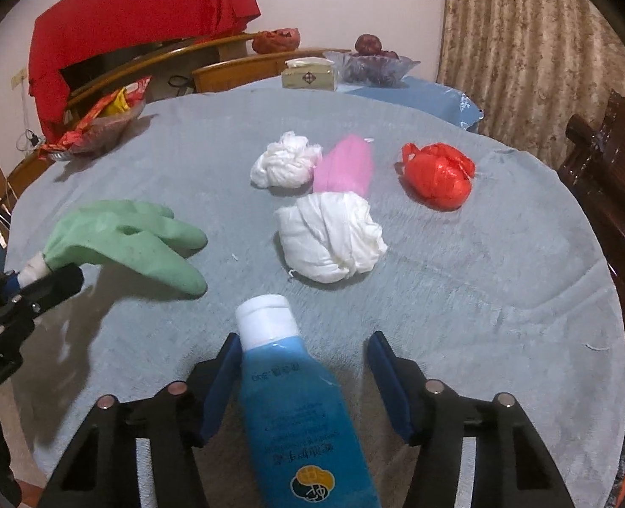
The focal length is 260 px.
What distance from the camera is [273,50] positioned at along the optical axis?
101.9 centimetres

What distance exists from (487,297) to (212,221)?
0.202 metres

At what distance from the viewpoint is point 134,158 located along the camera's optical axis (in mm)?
323

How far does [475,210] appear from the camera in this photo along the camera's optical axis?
18.9 cm

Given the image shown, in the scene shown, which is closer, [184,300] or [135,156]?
[184,300]

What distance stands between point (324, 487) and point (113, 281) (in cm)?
19.3

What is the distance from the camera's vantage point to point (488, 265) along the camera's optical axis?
0.491ft

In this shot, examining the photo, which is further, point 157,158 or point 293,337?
point 157,158

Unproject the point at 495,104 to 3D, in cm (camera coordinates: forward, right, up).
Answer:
(141.0, 143.5, 120.3)

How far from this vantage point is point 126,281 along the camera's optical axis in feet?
0.509

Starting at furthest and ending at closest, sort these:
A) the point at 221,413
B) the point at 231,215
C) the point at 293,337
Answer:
the point at 231,215, the point at 293,337, the point at 221,413

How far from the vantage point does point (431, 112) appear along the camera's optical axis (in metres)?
0.426

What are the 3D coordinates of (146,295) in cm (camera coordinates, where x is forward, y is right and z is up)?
(14.7, -11.1, -2.6)

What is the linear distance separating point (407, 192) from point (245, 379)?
182 mm

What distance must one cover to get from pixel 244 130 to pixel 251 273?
0.262m

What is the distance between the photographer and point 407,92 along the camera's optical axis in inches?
21.18

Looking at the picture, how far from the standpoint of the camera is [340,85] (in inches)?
21.75

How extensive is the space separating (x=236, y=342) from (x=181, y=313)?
55 millimetres

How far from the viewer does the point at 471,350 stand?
112mm

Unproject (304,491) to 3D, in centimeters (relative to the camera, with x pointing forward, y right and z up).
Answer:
(7.2, -0.2, -9.5)

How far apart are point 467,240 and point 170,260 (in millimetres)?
193

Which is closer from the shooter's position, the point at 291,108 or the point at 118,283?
the point at 118,283

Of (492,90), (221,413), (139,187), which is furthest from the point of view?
(492,90)
